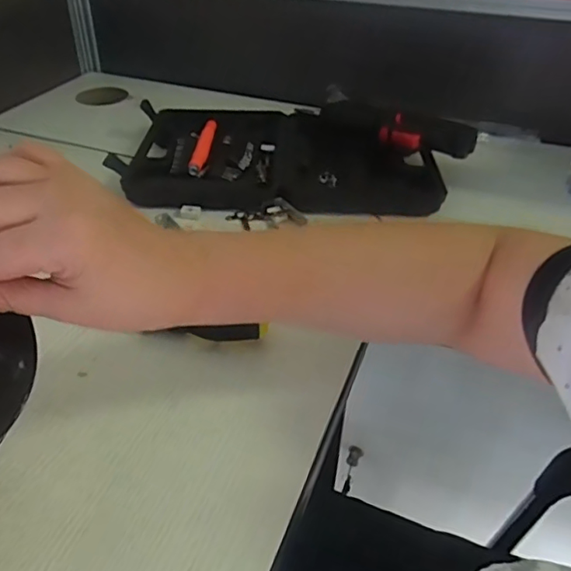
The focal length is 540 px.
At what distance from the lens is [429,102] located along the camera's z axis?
75.4 cm

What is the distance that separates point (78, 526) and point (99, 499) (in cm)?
1.8

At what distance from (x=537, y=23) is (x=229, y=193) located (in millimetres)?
417

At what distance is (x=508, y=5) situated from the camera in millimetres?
640

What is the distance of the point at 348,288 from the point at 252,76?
1.946 feet

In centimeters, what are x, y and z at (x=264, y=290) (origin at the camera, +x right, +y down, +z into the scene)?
(-1.2, 0.2, 29.3)

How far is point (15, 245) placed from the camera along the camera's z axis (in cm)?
22.1

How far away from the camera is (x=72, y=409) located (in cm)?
36.7

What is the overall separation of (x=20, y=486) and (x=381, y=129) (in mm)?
492

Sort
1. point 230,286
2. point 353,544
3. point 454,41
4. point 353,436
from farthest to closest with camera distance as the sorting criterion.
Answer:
point 353,436
point 454,41
point 353,544
point 230,286

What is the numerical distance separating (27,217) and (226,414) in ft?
0.627

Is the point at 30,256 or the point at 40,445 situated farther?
the point at 40,445

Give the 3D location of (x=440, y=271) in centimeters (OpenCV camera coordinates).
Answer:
(9.3, -0.9, 33.3)

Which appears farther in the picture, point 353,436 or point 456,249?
point 353,436

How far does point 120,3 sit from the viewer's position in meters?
0.805

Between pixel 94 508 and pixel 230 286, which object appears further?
pixel 94 508

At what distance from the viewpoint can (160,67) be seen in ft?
2.823

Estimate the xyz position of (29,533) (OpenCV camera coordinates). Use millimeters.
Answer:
(-144, 139, 299)

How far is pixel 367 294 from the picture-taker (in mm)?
324

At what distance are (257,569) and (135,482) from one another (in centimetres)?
9.1

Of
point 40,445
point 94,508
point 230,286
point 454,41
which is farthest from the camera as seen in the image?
point 454,41

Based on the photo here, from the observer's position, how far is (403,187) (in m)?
0.596

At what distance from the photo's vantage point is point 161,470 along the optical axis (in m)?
0.337
